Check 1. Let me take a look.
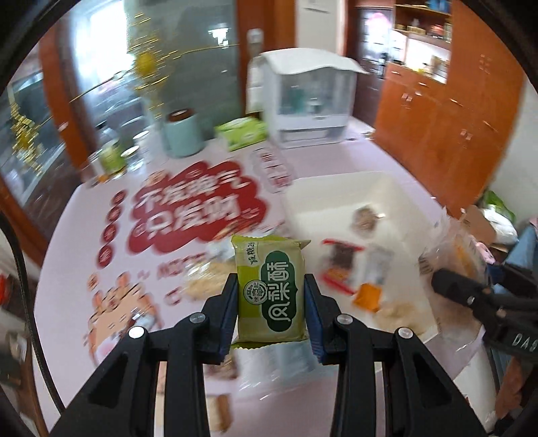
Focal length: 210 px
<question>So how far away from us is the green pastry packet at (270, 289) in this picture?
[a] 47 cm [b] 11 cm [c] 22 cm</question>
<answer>[b] 11 cm</answer>
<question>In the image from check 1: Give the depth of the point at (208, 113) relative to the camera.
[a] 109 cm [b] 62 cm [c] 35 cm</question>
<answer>[b] 62 cm</answer>
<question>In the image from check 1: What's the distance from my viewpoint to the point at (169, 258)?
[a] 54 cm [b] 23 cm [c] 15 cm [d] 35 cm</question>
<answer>[d] 35 cm</answer>
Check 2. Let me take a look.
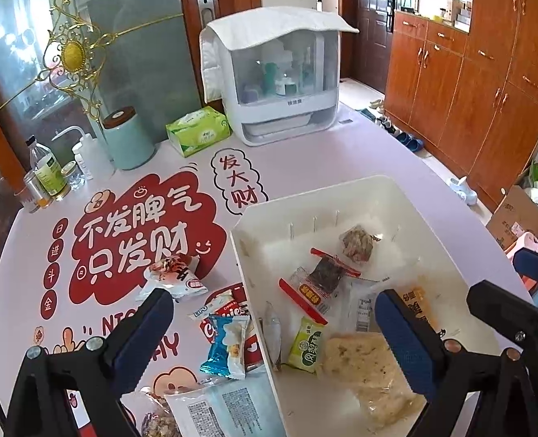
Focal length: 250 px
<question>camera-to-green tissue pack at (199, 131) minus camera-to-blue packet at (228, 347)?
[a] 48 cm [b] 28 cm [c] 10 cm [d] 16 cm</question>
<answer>[b] 28 cm</answer>
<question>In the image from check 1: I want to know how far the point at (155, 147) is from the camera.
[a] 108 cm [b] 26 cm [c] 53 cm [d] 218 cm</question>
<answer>[c] 53 cm</answer>
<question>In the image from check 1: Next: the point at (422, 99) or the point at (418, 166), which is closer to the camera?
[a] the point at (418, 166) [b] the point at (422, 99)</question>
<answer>[b] the point at (422, 99)</answer>
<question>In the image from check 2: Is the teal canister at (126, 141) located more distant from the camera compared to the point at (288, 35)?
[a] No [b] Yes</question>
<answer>[b] Yes</answer>
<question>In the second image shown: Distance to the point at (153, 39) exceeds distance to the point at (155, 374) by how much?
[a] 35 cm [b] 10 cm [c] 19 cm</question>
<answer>[c] 19 cm</answer>
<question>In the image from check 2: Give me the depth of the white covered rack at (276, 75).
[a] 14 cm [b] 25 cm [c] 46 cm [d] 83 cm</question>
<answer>[c] 46 cm</answer>
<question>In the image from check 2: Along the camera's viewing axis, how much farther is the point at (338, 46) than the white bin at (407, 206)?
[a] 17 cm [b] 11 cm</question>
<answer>[b] 11 cm</answer>
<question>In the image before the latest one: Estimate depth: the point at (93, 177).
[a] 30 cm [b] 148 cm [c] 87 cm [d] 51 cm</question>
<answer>[d] 51 cm</answer>
